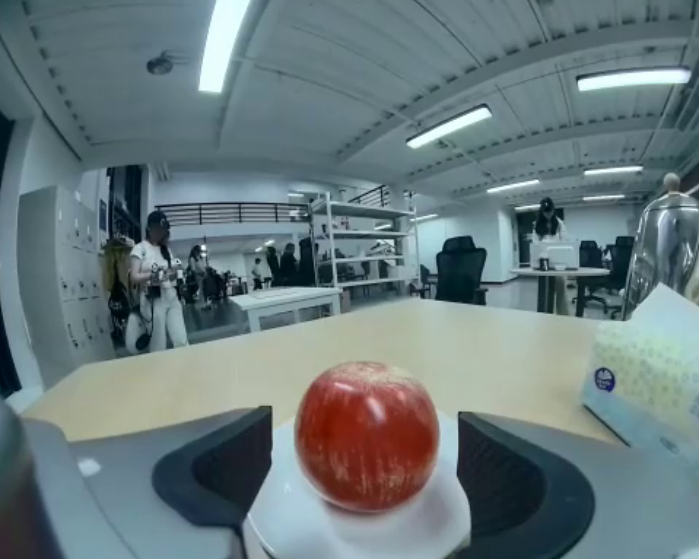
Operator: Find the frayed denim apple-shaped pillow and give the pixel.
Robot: not in view
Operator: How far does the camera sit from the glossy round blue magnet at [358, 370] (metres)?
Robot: can't see any glossy round blue magnet
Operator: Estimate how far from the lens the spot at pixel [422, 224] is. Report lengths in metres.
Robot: 5.36
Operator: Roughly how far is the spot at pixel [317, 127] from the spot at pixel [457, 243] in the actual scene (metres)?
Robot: 2.44
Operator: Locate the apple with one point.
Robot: [367, 435]
